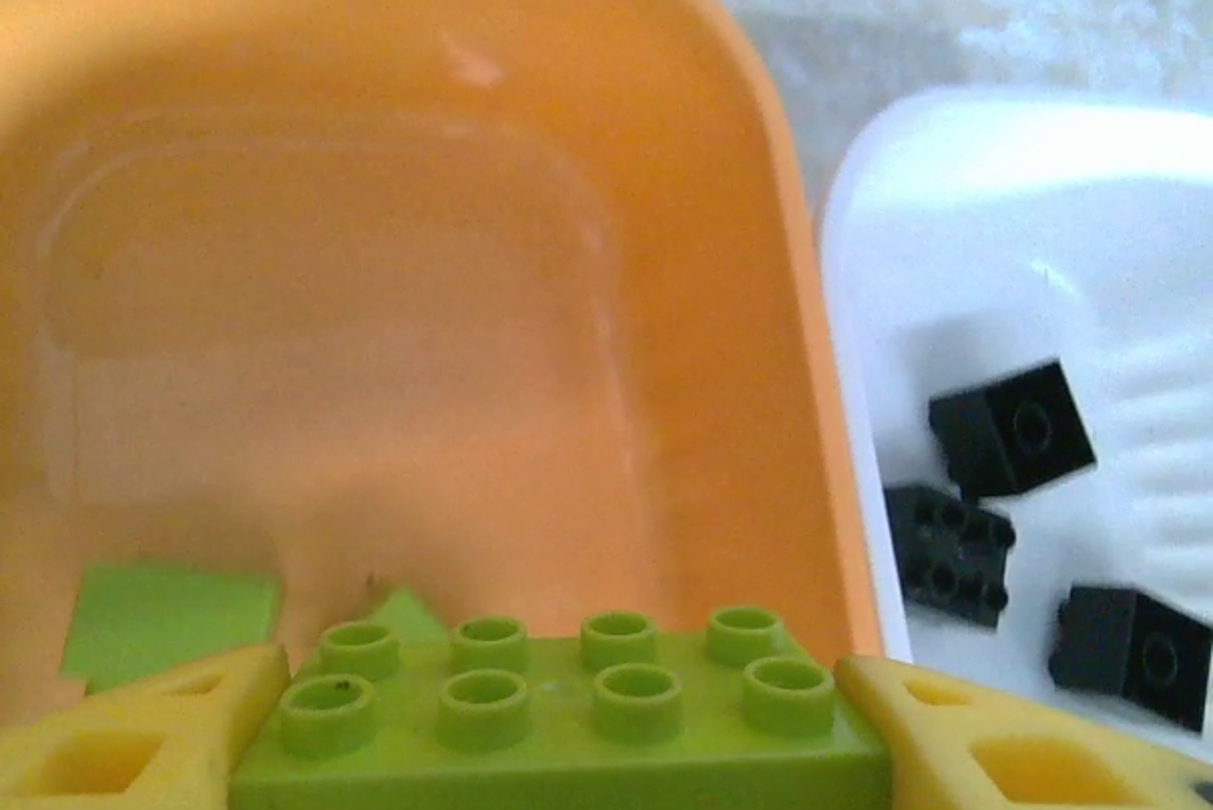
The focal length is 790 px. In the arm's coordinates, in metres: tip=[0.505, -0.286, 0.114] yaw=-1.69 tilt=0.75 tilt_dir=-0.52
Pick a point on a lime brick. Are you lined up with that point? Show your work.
Lime brick: at (631, 752)
Going straight down, the gripper lands at: (563, 697)
Offset right in the picture ≈ 0.000 m
Offset up in the picture ≈ -0.003 m
Picture right, in the arm's axes = (cos(yaw), sin(yaw)) = (cos(-1.69), sin(-1.69)) = (-0.119, -0.993)
Picture up, in the arm's axes = (-sin(yaw), cos(yaw)) = (0.993, -0.119)
Move = offset right × picture right + offset up × picture up = 0.000 × (-0.119, -0.993) + (-0.003) × (0.993, -0.119) = (-0.003, 0.000) m
New position = tip + move = (0.505, -0.286) + (-0.003, 0.000) = (0.502, -0.286) m
Length of the move = √((-0.003)² + 0.000²) = 0.003 m
Lined up (within 0.02 m)? 0.003 < 0.02, so yes
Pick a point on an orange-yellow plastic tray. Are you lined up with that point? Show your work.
Orange-yellow plastic tray: at (372, 252)
Going straight down, the gripper lands at: (563, 697)
Offset right in the picture ≈ -0.017 m
Offset up in the picture ≈ 0.091 m
Picture right, in the arm's axes = (cos(yaw), sin(yaw)) = (cos(-1.69), sin(-1.69)) = (-0.119, -0.993)
Picture up, in the arm's axes = (-sin(yaw), cos(yaw)) = (0.993, -0.119)
Move = offset right × picture right + offset up × picture up = -0.017 × (-0.119, -0.993) + 0.091 × (0.993, -0.119) = (0.092, 0.006) m
New position = tip + move = (0.505, -0.286) + (0.092, 0.006) = (0.597, -0.280) m
Length of the move = √(0.092² + 0.006²) = 0.092 m
Lined up (within 0.02 m)? 0.092 ≥ 0.02, so no
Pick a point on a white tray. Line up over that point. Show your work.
White tray: at (1005, 230)
Going straight down, the gripper lands at: (563, 697)
Offset right in the picture ≈ 0.164 m
Offset up in the picture ≈ 0.118 m
Picture right, in the arm's axes = (cos(yaw), sin(yaw)) = (cos(-1.69), sin(-1.69)) = (-0.119, -0.993)
Picture up, in the arm's axes = (-sin(yaw), cos(yaw)) = (0.993, -0.119)
Move = offset right × picture right + offset up × picture up = 0.164 × (-0.119, -0.993) + 0.118 × (0.993, -0.119) = (0.098, -0.177) m
New position = tip + move = (0.505, -0.286) + (0.098, -0.177) = (0.603, -0.463) m
Length of the move = √(0.098² + (-0.177)²) = 0.202 m
Lined up already (within 0.02 m)? 0.202 ≥ 0.02, so no
